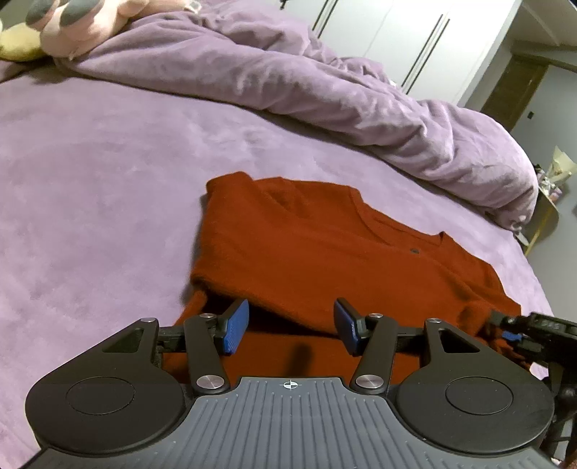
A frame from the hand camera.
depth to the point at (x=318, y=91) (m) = 0.463
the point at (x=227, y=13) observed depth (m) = 0.515
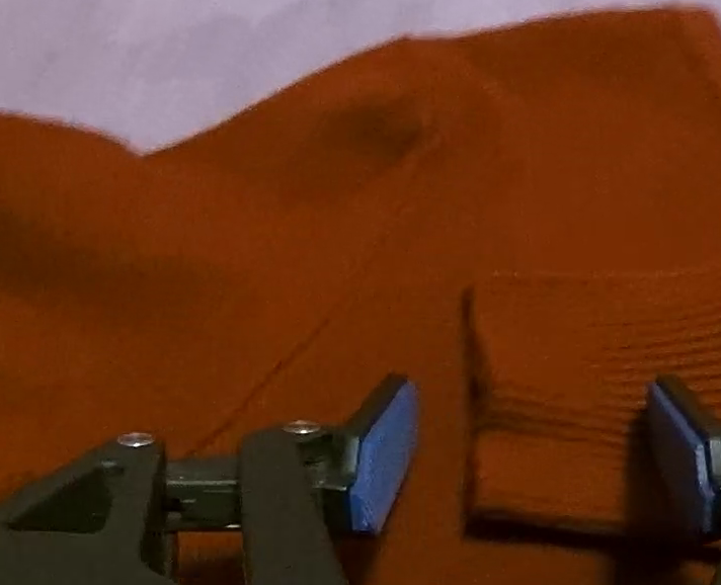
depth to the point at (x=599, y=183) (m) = 0.215
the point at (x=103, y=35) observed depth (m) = 0.281
